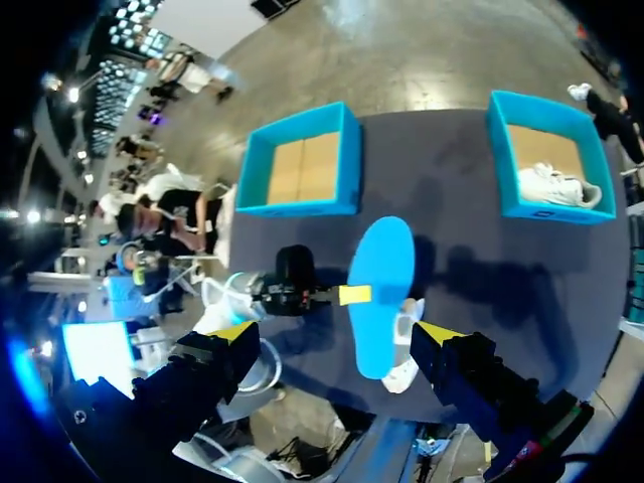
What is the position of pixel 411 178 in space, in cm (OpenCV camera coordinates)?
(20.5, -18.9, 53.6)

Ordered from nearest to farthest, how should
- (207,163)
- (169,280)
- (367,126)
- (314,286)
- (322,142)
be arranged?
(314,286), (367,126), (322,142), (169,280), (207,163)

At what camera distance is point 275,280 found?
32.7 cm

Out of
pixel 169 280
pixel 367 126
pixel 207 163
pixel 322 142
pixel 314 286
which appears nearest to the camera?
pixel 314 286

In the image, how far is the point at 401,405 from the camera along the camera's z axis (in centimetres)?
50.3

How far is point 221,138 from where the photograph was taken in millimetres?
2359

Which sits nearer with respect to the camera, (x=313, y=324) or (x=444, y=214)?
(x=444, y=214)

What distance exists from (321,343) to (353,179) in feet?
1.677

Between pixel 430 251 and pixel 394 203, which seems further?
pixel 394 203

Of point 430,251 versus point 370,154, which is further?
point 370,154

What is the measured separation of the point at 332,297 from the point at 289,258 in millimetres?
93

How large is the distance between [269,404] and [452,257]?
2.318 meters

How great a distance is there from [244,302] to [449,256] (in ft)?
1.573

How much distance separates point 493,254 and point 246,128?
268.6cm

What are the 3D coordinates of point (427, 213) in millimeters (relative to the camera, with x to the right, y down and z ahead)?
(238, -88, 516)

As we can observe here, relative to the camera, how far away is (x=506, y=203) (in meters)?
0.376

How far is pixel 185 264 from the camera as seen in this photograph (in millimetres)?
2365

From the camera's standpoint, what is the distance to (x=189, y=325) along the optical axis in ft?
8.250

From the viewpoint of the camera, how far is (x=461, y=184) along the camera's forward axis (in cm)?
47.3

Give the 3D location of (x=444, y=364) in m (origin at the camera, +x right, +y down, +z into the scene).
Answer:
(0.047, 0.051, 0.073)

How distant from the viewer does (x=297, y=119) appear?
0.564 metres

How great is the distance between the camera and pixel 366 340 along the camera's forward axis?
283 mm

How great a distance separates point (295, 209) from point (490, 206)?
538mm
